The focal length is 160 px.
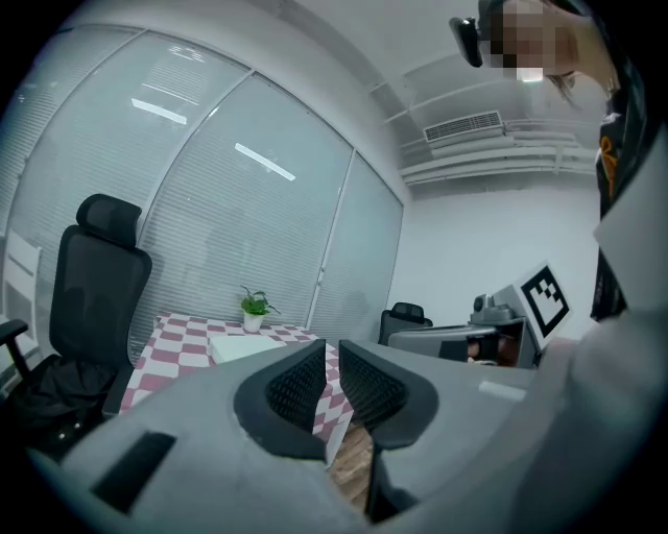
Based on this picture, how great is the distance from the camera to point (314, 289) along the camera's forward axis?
3.784 ft

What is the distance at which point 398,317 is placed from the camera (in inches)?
60.63

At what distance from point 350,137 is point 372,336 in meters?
2.186

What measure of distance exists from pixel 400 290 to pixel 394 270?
0.271 metres

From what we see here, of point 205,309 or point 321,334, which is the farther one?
point 321,334

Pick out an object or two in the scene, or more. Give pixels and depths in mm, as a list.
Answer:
- pale slab (251, 347): 486 mm

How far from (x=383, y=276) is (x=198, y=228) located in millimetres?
1736

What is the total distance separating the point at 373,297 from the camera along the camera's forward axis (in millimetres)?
1672

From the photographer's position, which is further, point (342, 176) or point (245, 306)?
point (342, 176)

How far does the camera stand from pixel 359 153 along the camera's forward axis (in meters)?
1.402

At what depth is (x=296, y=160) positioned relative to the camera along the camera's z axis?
0.973 m

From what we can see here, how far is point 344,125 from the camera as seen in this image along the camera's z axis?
4.160ft

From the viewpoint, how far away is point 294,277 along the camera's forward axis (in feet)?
3.414

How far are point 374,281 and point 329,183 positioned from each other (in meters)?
1.071

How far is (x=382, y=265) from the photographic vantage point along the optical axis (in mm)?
1762

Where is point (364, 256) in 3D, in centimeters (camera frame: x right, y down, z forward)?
(29.5, -9.0, 153.2)

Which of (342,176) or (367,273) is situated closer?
(342,176)

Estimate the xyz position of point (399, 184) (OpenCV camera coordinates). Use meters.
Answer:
(0.913, -1.153, 2.002)
